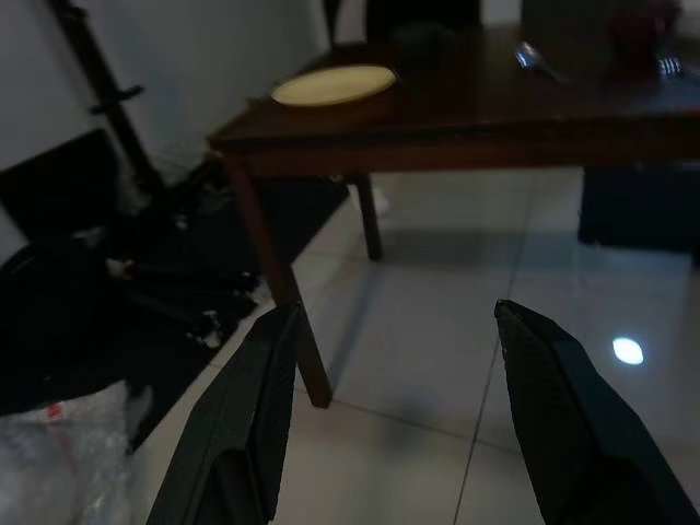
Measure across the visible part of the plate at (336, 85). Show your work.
True size: about 21.2 cm
Opposite edges: (271, 95), (395, 77)
Size in the image = sqrt((395 - 271)^2 + (95 - 77)^2) = 125 px
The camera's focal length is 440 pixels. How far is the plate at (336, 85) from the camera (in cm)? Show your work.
Distance = focal length * true size / size in the image = 440 * 21.2 / 125 = 74.6 cm
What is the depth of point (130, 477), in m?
0.904
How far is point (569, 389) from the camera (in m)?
0.076
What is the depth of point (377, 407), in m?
0.970
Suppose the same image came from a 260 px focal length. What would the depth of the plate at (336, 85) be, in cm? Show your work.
Distance = focal length * true size / size in the image = 260 * 21.2 / 125 = 44.1 cm
